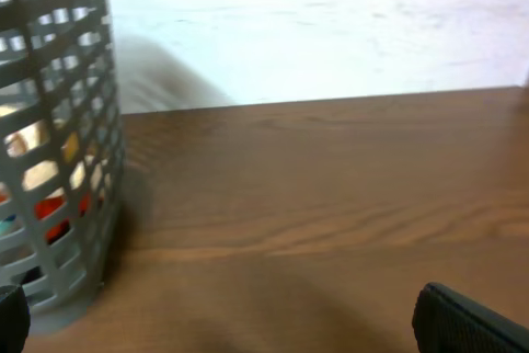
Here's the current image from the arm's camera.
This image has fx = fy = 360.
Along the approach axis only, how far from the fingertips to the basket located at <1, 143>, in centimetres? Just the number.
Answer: 9.1
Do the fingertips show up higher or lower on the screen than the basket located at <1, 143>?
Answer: lower
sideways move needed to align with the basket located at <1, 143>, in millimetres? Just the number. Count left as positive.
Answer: 108
